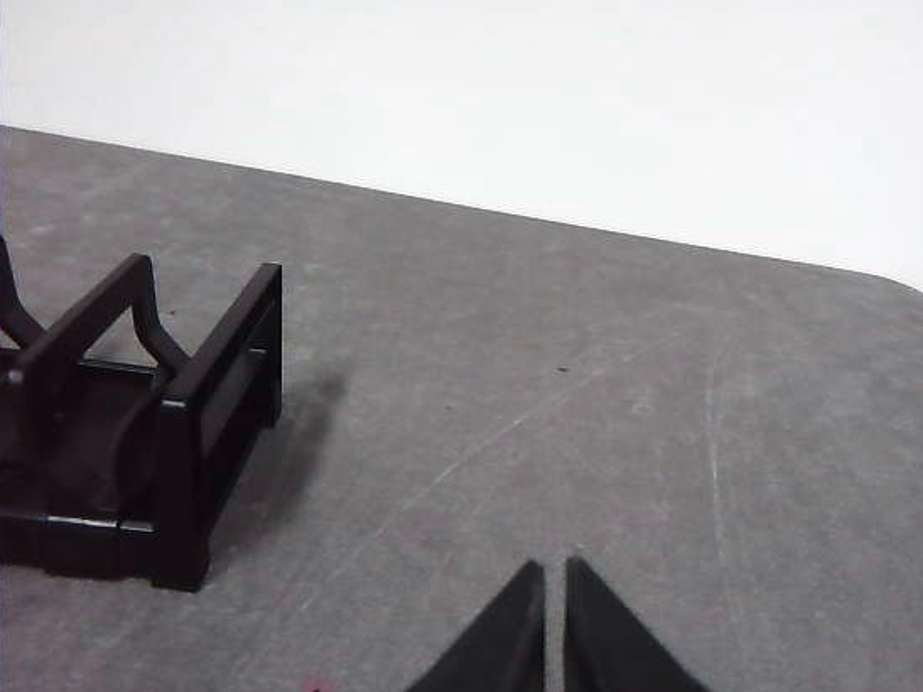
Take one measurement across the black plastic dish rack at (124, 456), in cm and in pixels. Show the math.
Physical size ≈ 12.5 cm
Edge pixels: (114, 577), (146, 257)
Apparent size = sqrt((146 - 114)^2 + (577 - 257)^2) = 322 px
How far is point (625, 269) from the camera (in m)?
0.635
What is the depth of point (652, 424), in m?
0.426
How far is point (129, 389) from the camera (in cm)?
32.6
